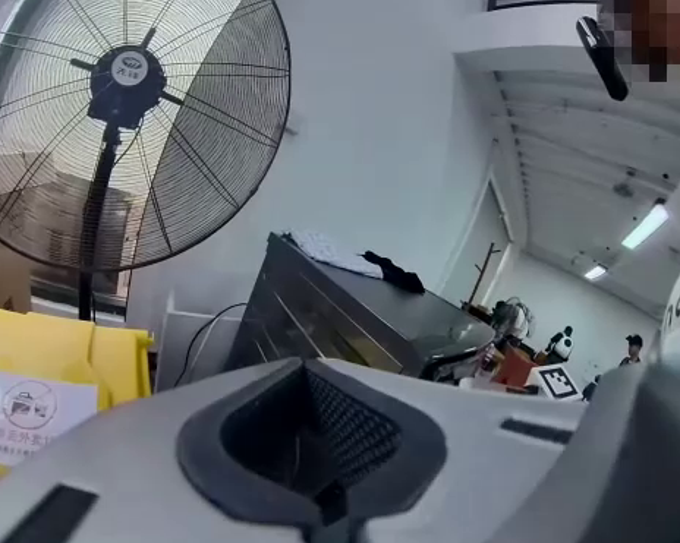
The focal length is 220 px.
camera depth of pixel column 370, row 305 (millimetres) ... 338
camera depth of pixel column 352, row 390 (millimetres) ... 82
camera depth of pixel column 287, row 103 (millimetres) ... 473
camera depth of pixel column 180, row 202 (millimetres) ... 415
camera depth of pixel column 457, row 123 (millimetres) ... 1347
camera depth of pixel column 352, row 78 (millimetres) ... 748
